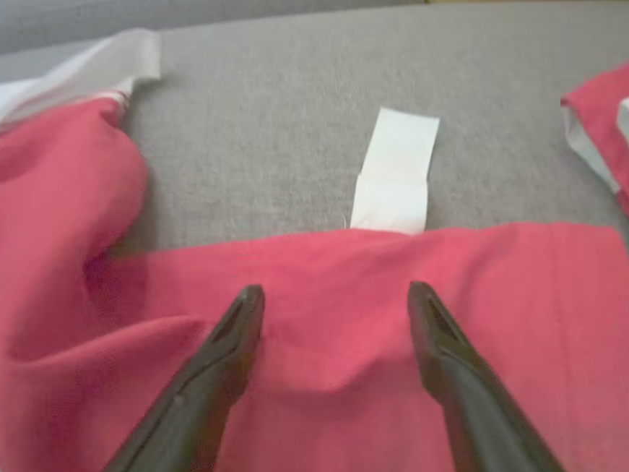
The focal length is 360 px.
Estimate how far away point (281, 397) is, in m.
0.10
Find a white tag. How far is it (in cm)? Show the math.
Pixel: (395, 172)
Edge pixels: (362, 167), (426, 175)
Span in pixels = √((426 - 362)² + (175 - 167)²) = 64 px
True span ≈ 2.6 cm
Depth = focal length × true span / span in pixels = 360 × 2.6 / 64 = 14.6 cm
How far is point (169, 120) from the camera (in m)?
0.17
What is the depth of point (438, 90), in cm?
17.4
